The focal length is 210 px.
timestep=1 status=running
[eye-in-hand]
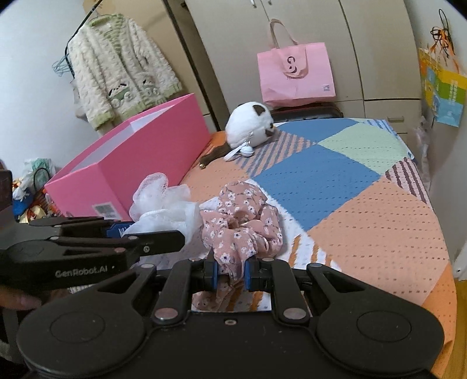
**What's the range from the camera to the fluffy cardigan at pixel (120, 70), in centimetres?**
83.3 cm

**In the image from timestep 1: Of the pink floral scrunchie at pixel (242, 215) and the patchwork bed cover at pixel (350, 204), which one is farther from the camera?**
the patchwork bed cover

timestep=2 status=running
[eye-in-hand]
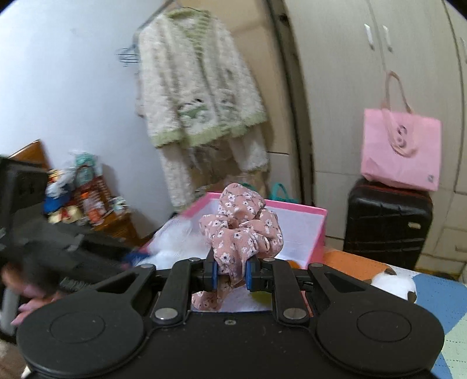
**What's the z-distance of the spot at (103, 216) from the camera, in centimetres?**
97.4 cm

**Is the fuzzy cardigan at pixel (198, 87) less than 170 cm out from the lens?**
yep

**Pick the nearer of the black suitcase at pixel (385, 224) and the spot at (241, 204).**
the spot at (241, 204)

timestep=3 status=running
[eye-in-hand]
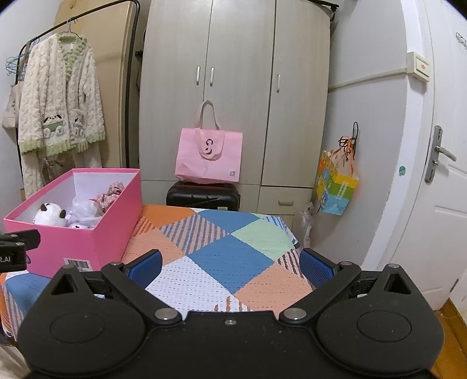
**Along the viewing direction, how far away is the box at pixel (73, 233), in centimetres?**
23.1 cm

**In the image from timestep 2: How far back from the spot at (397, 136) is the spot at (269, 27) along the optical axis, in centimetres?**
24.1 cm

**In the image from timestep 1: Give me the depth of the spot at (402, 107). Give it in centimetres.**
73.6 cm

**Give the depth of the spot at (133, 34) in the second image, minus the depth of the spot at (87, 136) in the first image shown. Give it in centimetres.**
-28.4 cm

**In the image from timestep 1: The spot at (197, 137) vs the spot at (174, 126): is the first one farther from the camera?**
yep

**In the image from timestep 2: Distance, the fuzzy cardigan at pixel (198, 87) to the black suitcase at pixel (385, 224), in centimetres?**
88.8 cm

